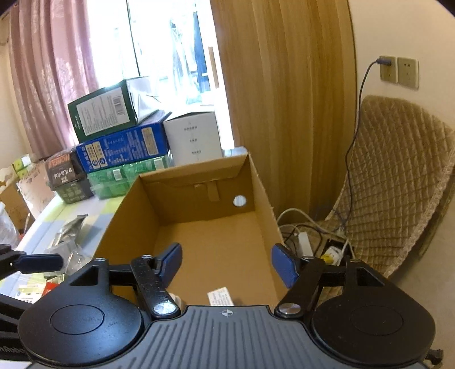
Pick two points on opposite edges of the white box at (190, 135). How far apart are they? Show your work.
Real size: about 12.9 cm
Endpoints: (168, 140), (218, 130)
Apparent size = sqrt((218 - 168)^2 + (140 - 130)^2) = 51 px
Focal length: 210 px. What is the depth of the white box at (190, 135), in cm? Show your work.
Distance from the camera = focal length * real size / apparent size = 210 * 12.9 / 51 = 53.1 cm
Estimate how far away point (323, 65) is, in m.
0.573
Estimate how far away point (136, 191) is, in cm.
35.5
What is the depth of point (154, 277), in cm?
7.6
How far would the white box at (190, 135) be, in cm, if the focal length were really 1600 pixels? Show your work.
Distance from the camera = focal length * real size / apparent size = 1600 * 12.9 / 51 = 404.7 cm
